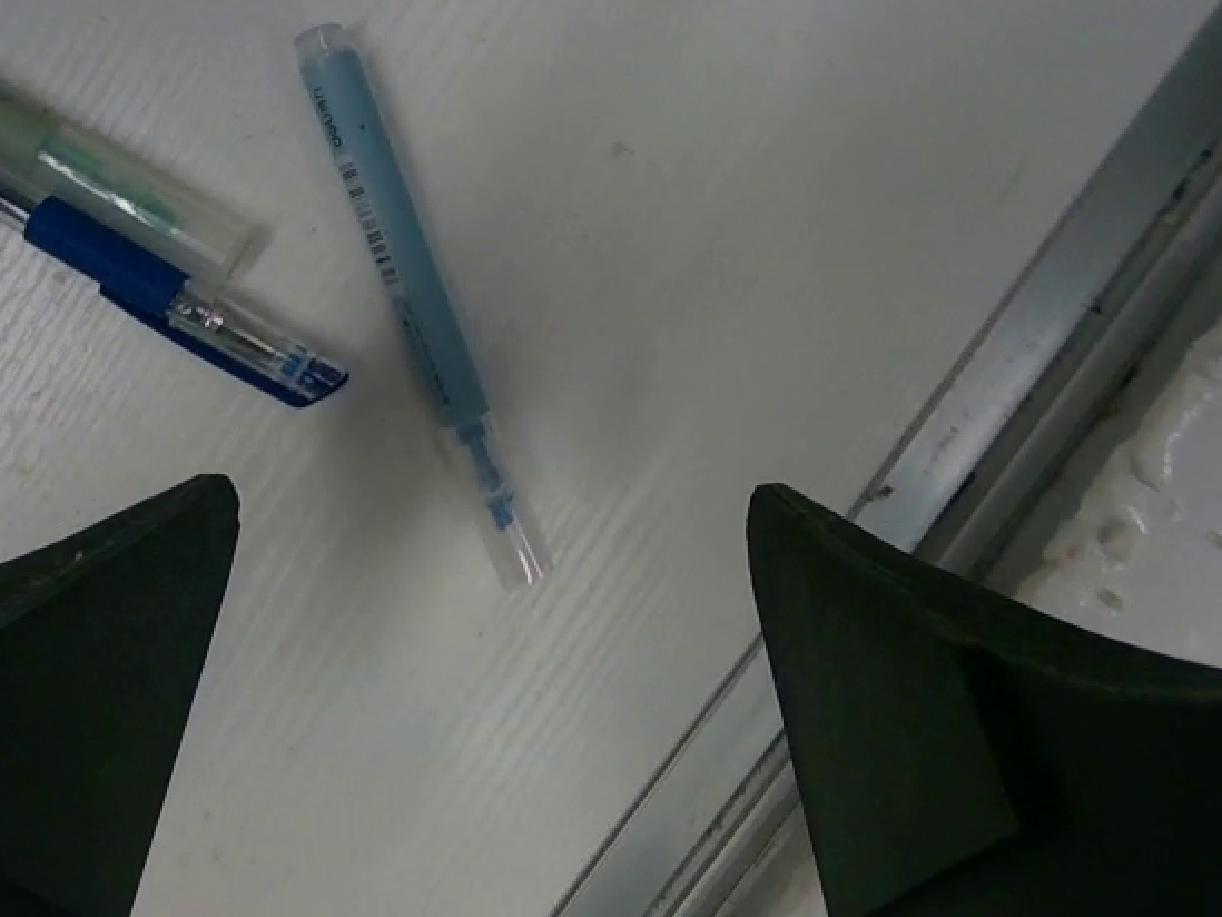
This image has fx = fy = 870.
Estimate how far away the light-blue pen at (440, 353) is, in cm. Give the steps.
Physical size ≈ 12.3 cm
Edge pixels: (316, 27), (527, 582)
Size in the image = √((527 - 316)² + (582 - 27)²) = 594 px
Depth = focal length · physical size / size in the image = 870 · 12.3 / 594 = 18.0 cm
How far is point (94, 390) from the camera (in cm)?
17.5
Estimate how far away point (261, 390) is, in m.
0.176
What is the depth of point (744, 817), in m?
0.221
